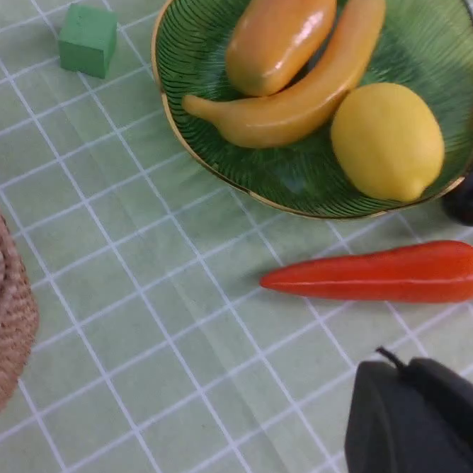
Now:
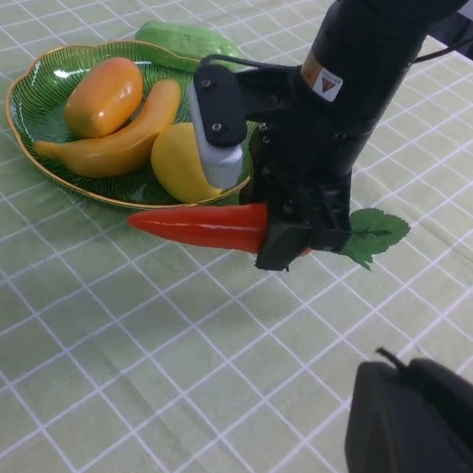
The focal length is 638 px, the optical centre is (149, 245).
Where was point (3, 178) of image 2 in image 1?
[142, 141]
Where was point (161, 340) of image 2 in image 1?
[312, 386]
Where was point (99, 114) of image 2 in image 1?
[273, 68]
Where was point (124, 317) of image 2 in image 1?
[271, 350]
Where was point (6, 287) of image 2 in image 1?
[138, 302]
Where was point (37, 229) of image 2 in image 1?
[178, 220]
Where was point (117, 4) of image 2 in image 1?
out of view
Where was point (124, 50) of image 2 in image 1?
out of view
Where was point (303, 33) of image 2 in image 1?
out of view
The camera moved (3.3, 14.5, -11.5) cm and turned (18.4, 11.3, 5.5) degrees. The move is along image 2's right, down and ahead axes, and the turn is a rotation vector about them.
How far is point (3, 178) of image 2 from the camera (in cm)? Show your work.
Same point in image 1: (142, 141)
Lens distortion: small
Without the rotation = (142, 141) rotated by (-18.4, -11.3, -5.5) degrees = (13, 355)
Disparity in y = 355 - 178 = 177 px
Pixels from centre = 355 - 245 = 110 px
Depth = (focal length · move down - pixels from centre · move ahead) / disparity = (638 · 14.5 - 110 · (-11.5)) / 177 = (9251 - (-1265)) / 177 = 10516 / 177 = 59.4 cm
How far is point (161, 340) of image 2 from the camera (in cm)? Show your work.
Same point in image 1: (312, 386)
Lens distortion: small
Without the rotation = (312, 386) rotated by (-18.4, -11.3, -5.5) degrees = (219, 604)
Disparity in y = 604 - 340 = 264 px
Pixels from centre = 604 - 245 = 359 px
Depth = (focal length · move down - pixels from centre · move ahead) / disparity = (638 · 14.5 - 359 · (-11.5)) / 264 = (9251 - (-4128.5)) / 264 = 13379.5 / 264 = 50.7 cm
